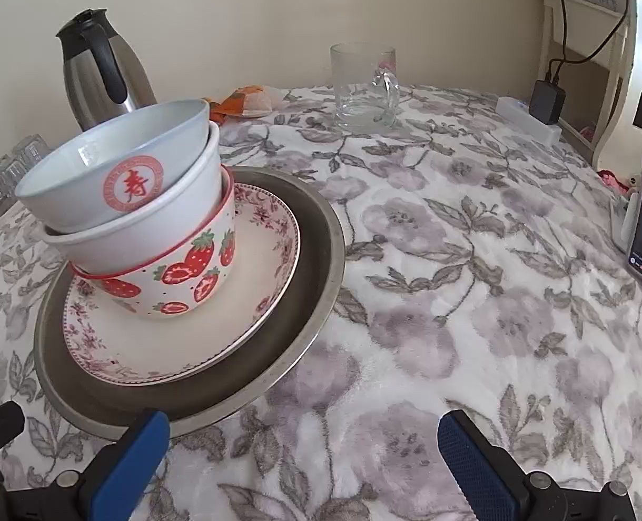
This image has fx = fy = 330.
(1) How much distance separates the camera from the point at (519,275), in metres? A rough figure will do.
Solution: 0.24
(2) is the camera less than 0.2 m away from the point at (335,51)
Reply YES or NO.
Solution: NO
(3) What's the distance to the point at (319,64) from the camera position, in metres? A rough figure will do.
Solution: 0.55
